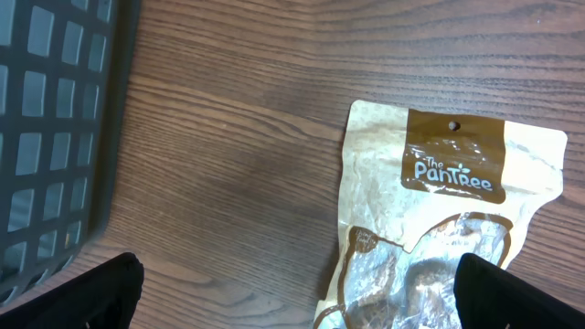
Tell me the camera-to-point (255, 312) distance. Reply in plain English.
Roughly 269 millimeters from the viewpoint.
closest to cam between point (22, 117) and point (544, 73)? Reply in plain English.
That would be point (22, 117).
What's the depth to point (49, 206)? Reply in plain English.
Depth: 203 millimeters.
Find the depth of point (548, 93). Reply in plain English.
That's 214 millimeters.
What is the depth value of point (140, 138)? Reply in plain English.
The camera is 275 millimeters from point (140, 138).
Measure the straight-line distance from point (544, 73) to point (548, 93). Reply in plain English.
Straight line: 15 millimeters.
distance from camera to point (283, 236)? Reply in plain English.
Point (283, 236) sits about 258 millimeters away.
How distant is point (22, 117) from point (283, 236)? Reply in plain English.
About 194 millimeters.
